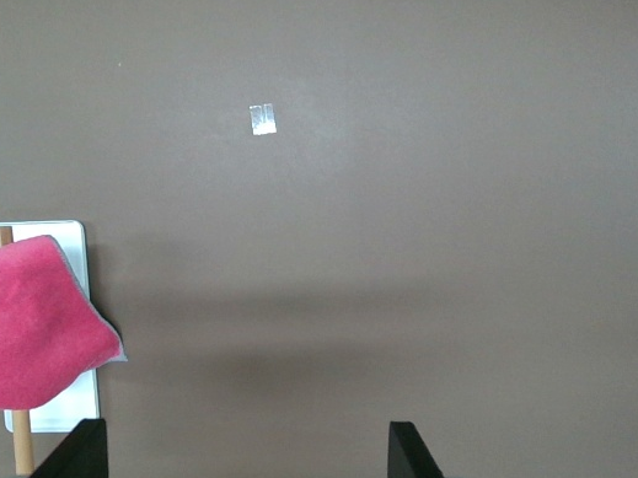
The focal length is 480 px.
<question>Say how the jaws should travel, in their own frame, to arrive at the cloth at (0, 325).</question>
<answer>23.6 centimetres to the left; 2.6 centimetres down; 24.9 centimetres forward</answer>
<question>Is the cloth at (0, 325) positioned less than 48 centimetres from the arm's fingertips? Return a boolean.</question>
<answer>True</answer>
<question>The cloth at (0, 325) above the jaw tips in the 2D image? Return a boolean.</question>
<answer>True</answer>
